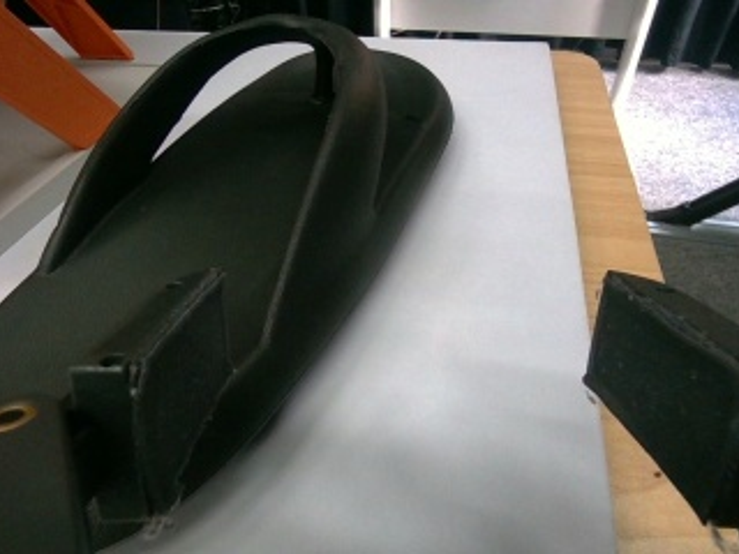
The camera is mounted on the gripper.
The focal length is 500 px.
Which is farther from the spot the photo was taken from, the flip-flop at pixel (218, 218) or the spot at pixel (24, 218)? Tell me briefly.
Looks like the spot at pixel (24, 218).
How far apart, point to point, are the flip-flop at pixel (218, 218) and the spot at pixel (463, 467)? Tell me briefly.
About 11.5 cm apart.
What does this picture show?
A black flip-flop lies on a white surface with a wooden edge beside it, seen between the dark jaws of a gripper, with orange pieces in the upper left corner.
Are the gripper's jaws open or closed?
Wide open
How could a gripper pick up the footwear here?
Close the jaws gently around one side of the raised strap and lift slowly.
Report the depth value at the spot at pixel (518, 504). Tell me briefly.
The spot at pixel (518, 504) sits about 12.6 cm away.
